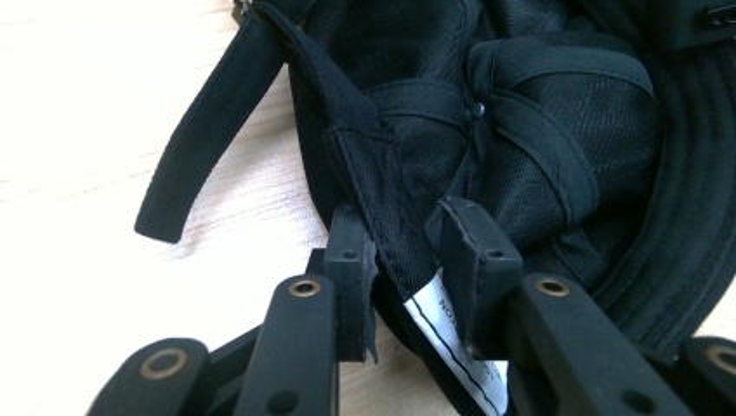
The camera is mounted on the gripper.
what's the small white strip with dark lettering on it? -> A fabric label
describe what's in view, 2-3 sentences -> A black fabric item with stitched seams and a loose strap lies on a light wood-grain surface. The two dark gripper jaws sit on either side of a strip of the fabric, where a white label with printed letters is showing. The surface on the left is brightly lit and mostly bare.
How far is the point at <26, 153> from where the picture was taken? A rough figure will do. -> Looks like 5 inches.
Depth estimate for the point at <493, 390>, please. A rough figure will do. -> I'd say 3 inches.
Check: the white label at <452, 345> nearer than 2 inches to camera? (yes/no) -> no
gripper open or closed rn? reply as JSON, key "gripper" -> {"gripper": "open"}
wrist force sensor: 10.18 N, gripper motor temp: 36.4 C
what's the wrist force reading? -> The wrist force sensor reads 10.18 N.
